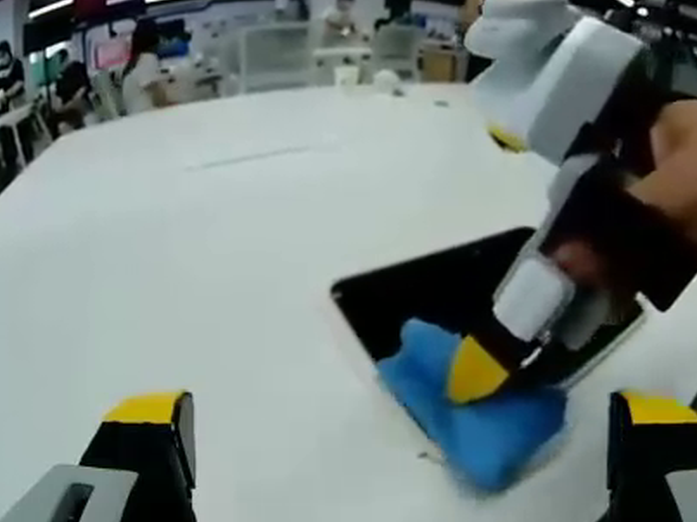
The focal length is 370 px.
Give the 3D distance separating the surface at [158, 298] and the round white table at pixel [165, 261]. (in inches) Just the number.
2.1

Give the 3D distance separating the surface at [125, 432] and the cloth at pixel [466, 408]. (in inches) Just the number.
5.9

Give the 3D distance separating the surface at [452, 123] and the surface at [478, 180]. (in inches) Just the number.
12.9

Give the 3D distance separating the surface at [504, 170] and the surface at [673, 121]. (in inches) Just the number.
17.3

Please determine whether the cloth at pixel [466, 408] is closer to the camera than the surface at [332, 184]. Write 1 for yes and 0 for no.
1

How far back from the lens is the round white table at pixel [165, 261]? (in inches) Just the number.
12.6

Estimate how far from the lens the surface at [452, 123] is. (in inches) Just the number.
28.7

Check whether the distance from the camera to the surface at [125, 432] exceeds 1 inch. Write 1 for yes and 0 for no.
1

